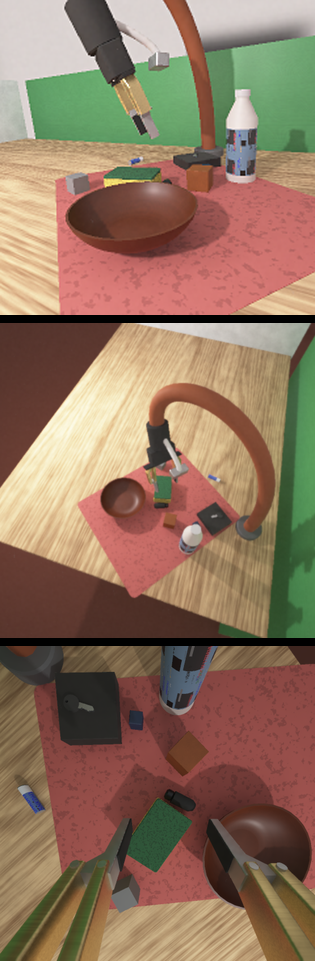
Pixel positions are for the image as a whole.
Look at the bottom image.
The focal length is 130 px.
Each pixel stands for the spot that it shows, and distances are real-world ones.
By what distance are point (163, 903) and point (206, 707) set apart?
361 mm

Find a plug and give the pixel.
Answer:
(180, 800)

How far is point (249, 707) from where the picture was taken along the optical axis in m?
0.218

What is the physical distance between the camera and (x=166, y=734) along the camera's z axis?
0.716ft

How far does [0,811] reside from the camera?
223mm

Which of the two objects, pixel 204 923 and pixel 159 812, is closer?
pixel 159 812

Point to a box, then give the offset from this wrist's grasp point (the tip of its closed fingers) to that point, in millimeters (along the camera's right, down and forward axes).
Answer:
[94,696], offset (-104, -178, 70)

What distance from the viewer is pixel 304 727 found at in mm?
222

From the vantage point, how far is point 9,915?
23.9 cm

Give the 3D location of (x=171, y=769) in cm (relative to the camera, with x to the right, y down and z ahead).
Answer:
(2.5, -5.9, 22.3)

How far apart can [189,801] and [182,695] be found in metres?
0.147

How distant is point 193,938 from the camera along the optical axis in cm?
25.1

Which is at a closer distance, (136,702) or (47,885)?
(136,702)

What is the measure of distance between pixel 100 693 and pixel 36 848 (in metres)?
0.279

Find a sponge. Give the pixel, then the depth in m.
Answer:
(157,835), 0.191 m

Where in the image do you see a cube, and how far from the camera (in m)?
(126,893), 0.204 m

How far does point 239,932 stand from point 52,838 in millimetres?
398

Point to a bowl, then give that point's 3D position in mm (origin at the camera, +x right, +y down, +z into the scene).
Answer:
[261, 842], at (188, 71, 233)

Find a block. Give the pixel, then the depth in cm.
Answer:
(186, 754), 18.1 cm

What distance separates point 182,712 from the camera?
0.209 meters

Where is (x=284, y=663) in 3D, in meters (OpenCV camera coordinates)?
(0.212, -0.234, 0.214)

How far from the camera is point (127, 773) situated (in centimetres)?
22.2
